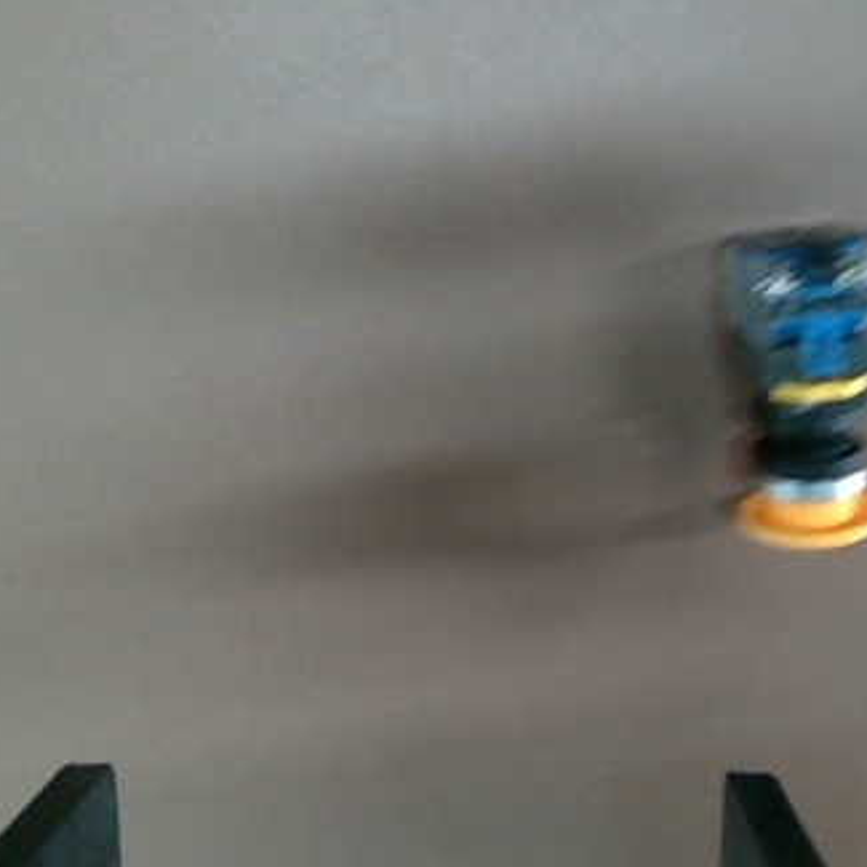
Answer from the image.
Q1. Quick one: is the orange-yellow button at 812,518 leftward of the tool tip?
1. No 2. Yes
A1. 1.

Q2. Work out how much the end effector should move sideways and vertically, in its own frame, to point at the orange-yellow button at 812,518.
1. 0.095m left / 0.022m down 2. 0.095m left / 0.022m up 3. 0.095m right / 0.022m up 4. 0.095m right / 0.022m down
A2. 3.

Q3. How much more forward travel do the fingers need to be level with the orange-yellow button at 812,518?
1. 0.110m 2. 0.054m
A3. 1.

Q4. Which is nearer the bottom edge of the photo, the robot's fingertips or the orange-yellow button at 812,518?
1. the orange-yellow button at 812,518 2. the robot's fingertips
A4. 2.

